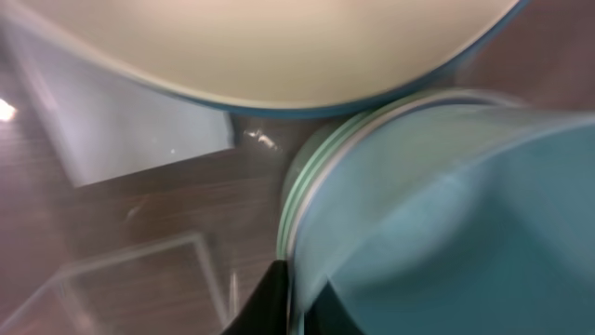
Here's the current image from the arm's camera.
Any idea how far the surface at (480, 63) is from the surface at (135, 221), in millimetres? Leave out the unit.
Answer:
209
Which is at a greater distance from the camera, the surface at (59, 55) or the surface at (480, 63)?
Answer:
surface at (480, 63)
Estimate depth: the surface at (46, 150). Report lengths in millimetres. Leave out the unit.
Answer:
130
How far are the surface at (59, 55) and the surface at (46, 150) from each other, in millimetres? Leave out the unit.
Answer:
41
